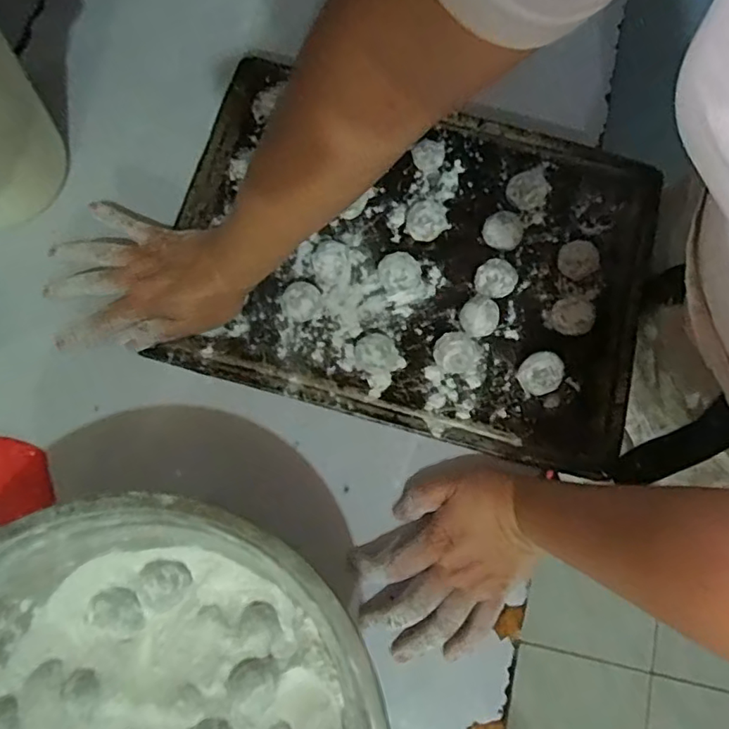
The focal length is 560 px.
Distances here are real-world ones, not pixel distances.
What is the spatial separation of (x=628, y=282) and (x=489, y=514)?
26.7 cm

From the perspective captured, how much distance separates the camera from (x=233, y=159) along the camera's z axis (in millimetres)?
555

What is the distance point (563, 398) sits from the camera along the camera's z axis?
518 millimetres

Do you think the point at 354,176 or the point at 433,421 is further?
the point at 433,421

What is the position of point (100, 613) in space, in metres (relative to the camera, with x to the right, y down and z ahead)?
(-0.190, 0.180, 0.407)

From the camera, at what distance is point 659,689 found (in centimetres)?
119.2

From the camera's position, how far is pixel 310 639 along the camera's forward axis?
0.384m

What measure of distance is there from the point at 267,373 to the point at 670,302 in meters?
0.346

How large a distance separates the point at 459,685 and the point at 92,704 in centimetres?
26.9

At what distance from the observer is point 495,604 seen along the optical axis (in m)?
0.453

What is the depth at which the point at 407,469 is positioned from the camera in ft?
1.624

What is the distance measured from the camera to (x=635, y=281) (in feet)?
1.767

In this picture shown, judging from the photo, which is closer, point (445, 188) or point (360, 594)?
point (360, 594)

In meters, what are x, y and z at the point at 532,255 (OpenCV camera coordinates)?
(0.164, -0.107, 0.552)

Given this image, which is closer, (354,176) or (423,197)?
(354,176)

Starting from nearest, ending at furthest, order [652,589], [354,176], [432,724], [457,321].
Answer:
[652,589], [354,176], [432,724], [457,321]

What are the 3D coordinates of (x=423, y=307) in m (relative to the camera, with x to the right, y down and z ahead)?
(0.057, -0.054, 0.537)

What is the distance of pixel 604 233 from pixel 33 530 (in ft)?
1.756

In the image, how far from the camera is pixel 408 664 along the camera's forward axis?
0.448 metres

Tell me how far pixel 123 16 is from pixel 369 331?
44.3cm

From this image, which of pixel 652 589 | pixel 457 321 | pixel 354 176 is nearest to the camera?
pixel 652 589

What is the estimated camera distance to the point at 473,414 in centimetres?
51.1

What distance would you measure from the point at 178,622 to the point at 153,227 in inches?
12.97
